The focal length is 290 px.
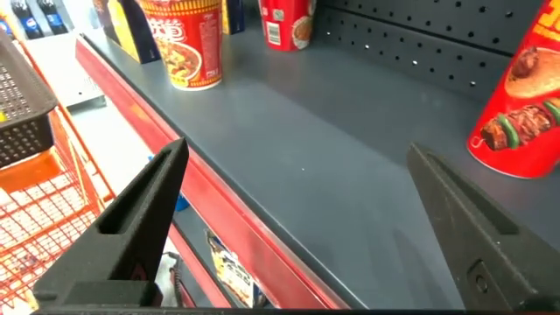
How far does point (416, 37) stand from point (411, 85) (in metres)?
0.060

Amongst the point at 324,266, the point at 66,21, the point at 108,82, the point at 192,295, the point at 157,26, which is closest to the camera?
the point at 324,266

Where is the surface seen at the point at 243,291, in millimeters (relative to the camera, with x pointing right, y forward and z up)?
(-61, 525, -245)

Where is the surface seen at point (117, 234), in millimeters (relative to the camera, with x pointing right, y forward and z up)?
(-46, 84, -22)

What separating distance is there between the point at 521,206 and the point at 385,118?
0.472 feet

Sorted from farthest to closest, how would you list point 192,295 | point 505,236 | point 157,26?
point 192,295, point 157,26, point 505,236

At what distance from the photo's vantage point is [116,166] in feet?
4.992

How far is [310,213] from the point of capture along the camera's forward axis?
23.0cm

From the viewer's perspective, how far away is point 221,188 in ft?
0.819

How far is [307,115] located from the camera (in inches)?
12.81

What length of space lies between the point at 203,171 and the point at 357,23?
1.032 feet

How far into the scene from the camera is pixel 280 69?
0.406m

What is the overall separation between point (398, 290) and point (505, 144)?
161mm

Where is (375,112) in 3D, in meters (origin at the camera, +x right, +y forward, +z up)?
(0.112, 0.330, 0.050)

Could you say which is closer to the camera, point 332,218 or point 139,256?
point 139,256

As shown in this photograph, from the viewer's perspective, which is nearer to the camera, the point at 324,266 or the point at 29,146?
the point at 324,266

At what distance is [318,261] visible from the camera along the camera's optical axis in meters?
0.199

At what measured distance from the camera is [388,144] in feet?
0.951

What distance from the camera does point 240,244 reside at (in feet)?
0.778

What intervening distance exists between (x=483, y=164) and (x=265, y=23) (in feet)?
1.120

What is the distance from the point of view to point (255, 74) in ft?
1.297

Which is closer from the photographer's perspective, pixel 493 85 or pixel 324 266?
pixel 324 266

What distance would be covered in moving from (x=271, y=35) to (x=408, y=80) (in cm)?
21.0
